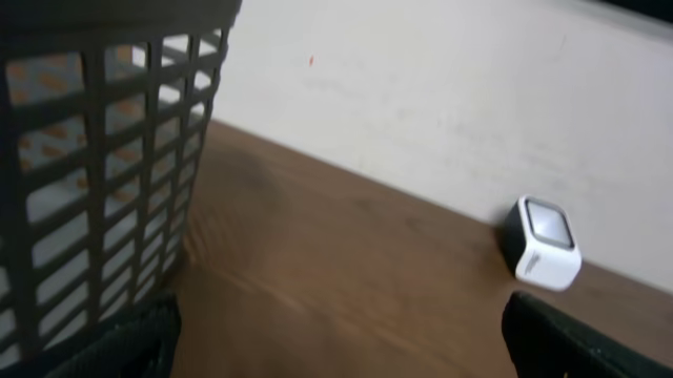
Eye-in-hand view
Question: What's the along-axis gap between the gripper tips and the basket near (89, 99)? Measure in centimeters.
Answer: 5

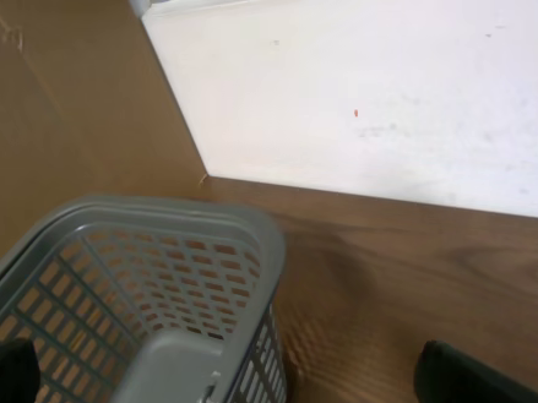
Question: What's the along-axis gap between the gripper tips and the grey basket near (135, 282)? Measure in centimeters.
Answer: 36

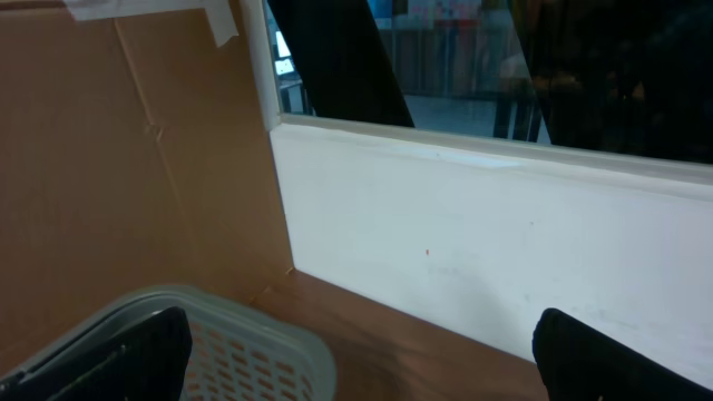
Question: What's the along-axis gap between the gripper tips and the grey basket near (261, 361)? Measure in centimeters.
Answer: 21

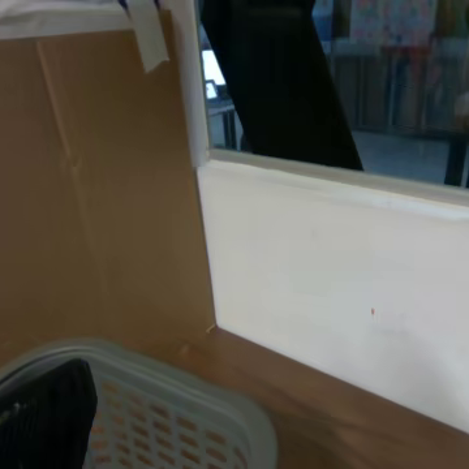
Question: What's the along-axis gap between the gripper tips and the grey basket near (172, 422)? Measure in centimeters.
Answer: 22

